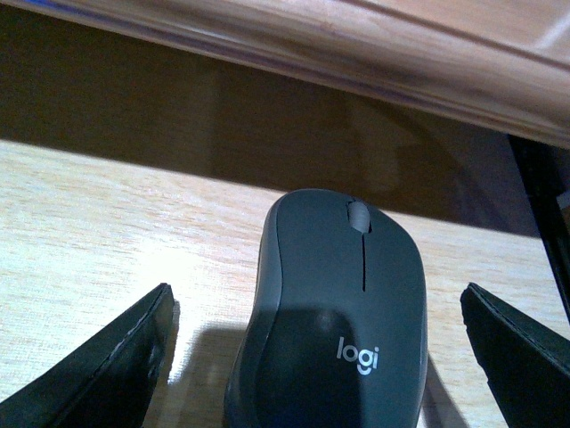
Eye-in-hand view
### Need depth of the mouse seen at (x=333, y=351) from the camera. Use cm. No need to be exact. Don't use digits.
nine centimetres

